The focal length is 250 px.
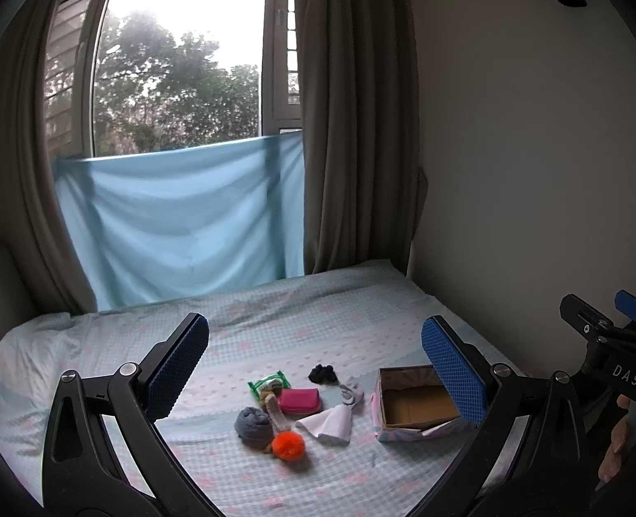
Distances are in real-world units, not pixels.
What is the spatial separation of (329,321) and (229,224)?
23.60 inches

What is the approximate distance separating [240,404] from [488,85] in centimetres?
129.2

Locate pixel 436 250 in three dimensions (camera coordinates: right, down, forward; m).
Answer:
(0.557, -0.033, 1.097)

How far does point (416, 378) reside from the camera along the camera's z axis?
584 mm

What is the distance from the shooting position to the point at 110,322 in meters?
0.792

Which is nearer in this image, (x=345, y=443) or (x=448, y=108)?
(x=345, y=443)

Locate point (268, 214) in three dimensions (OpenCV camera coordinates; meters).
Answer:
(-0.228, -0.201, 1.136)

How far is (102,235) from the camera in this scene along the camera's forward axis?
2.677 ft

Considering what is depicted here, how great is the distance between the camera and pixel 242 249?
1140 millimetres

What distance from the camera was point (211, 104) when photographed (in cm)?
87.7

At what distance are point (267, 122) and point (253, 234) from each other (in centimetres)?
51.3

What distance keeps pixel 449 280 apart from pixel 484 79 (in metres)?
0.869

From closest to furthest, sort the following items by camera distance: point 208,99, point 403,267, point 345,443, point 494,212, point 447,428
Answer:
point 447,428
point 345,443
point 494,212
point 208,99
point 403,267

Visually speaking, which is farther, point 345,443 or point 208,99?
point 208,99

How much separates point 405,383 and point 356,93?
1.052 metres

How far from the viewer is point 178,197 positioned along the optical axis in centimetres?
93.8

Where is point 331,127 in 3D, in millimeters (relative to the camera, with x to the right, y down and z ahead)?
(51, -498, 871)

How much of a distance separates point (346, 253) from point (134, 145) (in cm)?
111.8

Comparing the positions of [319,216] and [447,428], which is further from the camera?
[319,216]

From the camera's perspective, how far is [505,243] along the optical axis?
0.732 metres

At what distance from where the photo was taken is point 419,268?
4.076ft

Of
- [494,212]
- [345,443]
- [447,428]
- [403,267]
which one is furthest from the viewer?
[403,267]

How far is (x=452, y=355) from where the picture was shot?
0.090 m
